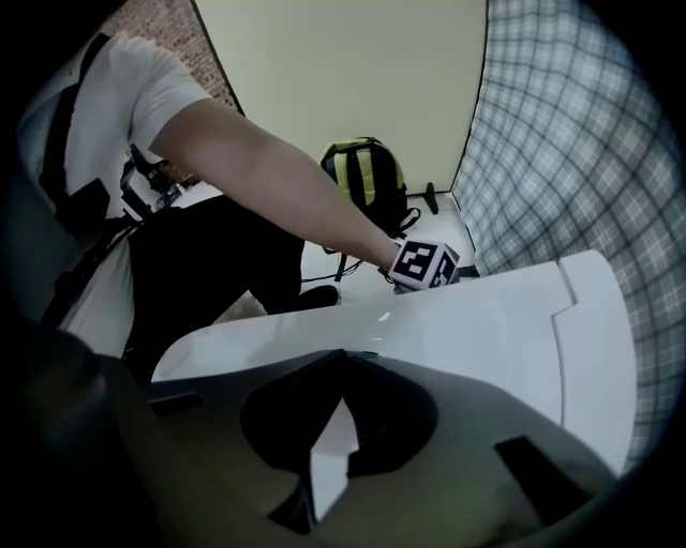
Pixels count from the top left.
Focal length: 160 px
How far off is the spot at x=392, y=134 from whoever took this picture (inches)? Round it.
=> about 20 inches
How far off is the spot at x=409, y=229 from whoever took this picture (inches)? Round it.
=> about 28 inches
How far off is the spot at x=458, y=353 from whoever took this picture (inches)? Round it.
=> about 4 inches
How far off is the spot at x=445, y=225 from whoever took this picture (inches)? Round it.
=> about 26 inches
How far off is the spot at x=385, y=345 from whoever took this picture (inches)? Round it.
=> about 4 inches
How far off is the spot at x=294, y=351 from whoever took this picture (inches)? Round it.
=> about 5 inches
